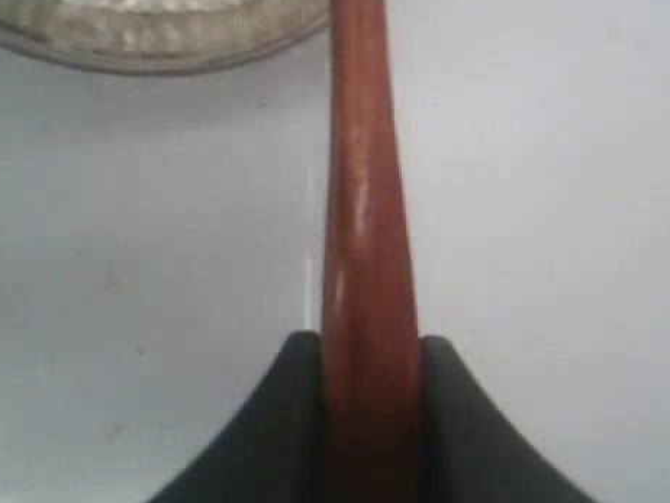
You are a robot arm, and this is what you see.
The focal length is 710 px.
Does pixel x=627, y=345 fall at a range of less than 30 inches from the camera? yes
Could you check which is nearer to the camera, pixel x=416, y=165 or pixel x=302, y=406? pixel x=302, y=406
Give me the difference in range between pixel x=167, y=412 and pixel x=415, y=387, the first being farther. around 6.5 inches
